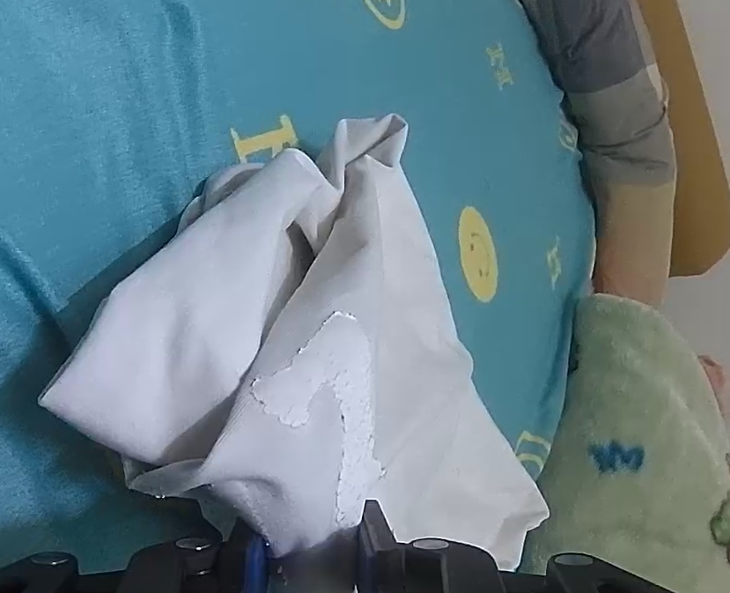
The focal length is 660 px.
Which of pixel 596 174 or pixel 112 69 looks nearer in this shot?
pixel 112 69

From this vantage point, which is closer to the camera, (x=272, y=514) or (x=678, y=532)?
(x=272, y=514)

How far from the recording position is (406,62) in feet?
1.377

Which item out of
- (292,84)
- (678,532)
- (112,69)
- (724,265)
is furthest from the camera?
(724,265)

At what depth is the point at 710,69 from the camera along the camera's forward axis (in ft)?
3.386

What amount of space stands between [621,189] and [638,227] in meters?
0.057

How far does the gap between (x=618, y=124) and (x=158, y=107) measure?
0.676 m

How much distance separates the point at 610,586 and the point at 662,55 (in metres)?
1.073

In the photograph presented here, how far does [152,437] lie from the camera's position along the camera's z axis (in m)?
0.145

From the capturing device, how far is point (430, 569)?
10.1 centimetres

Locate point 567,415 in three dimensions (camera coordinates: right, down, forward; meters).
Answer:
(0.189, 0.107, 0.583)

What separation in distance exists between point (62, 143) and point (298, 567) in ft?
0.486

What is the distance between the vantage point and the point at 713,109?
3.497 ft

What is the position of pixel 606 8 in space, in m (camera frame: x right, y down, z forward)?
(0.290, -0.347, 0.696)

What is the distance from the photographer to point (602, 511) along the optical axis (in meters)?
0.526

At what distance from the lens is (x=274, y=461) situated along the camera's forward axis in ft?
0.455

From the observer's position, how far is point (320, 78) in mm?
325

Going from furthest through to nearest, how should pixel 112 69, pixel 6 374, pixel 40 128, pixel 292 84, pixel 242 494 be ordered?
pixel 292 84 → pixel 112 69 → pixel 40 128 → pixel 6 374 → pixel 242 494

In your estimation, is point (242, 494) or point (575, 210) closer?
point (242, 494)

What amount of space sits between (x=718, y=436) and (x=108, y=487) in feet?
2.023

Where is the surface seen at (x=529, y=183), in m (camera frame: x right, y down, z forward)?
(0.154, -0.107, 0.598)

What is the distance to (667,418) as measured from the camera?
0.560m

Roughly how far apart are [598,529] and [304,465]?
0.465m
